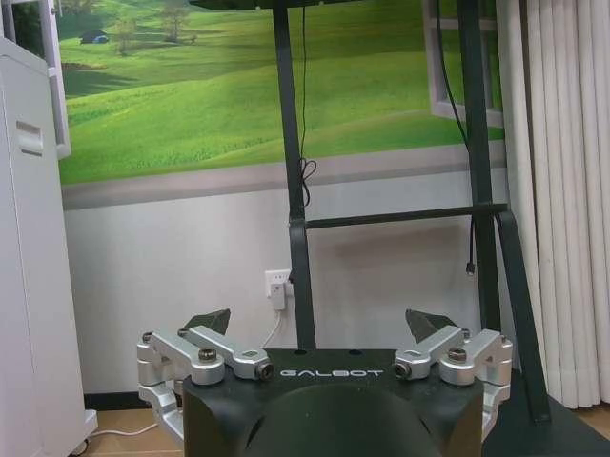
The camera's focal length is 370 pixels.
Checking point (355, 338) against point (533, 195), the farther from the camera turns out to be point (355, 338).
The estimated depth of point (572, 147) from the camera is 98.0cm.
Taking point (22, 355) as the reference, point (515, 179) is farther away by 22.7cm.
Point (355, 338) and point (22, 355) are 87.4cm apart.
The distance between the lens and point (82, 124) is 122.0cm.
